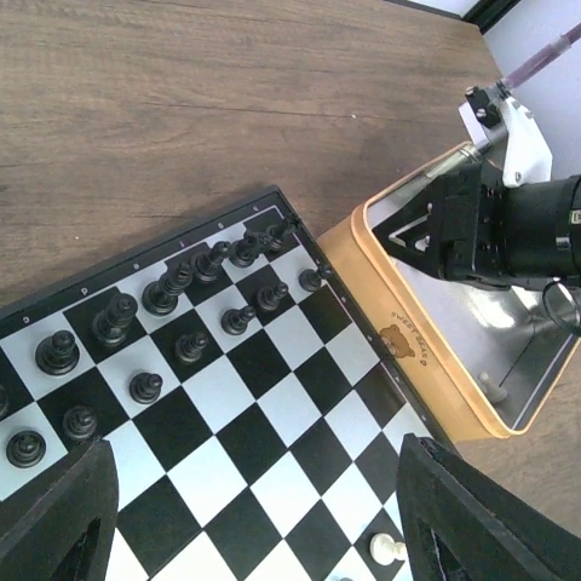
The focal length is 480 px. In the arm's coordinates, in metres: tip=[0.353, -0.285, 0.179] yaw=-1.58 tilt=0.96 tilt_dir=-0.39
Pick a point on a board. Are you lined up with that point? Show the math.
Board: at (214, 393)
Going straight down, the gripper lands at: (98, 493)
Offset right in the image ≈ 0.052 m
Offset up in the image ≈ 0.050 m
Image right, in the arm's axes = (cos(yaw), sin(yaw)) = (cos(-1.58), sin(-1.58)) = (-0.009, -1.000)
Image up, in the arm's axes = (-sin(yaw), cos(yaw)) = (1.000, -0.009)
Move = offset right · image right + offset up · image up = 0.052 · (-0.009, -1.000) + 0.050 · (1.000, -0.009) = (0.050, -0.052) m
New position = tip + move = (0.353, -0.285) + (0.050, -0.052) = (0.403, -0.337) m
Length of the move = √(0.050² + (-0.052)²) = 0.072 m
Lined up (within 0.02 m)? 0.072 ≥ 0.02, so no
